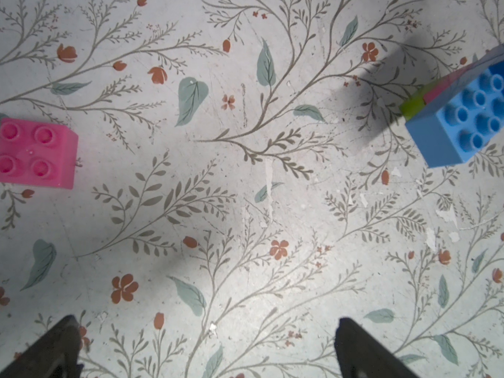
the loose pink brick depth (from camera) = 5.1 in
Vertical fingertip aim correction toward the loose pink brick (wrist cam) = Up
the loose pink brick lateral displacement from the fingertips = Left by 3.7 in
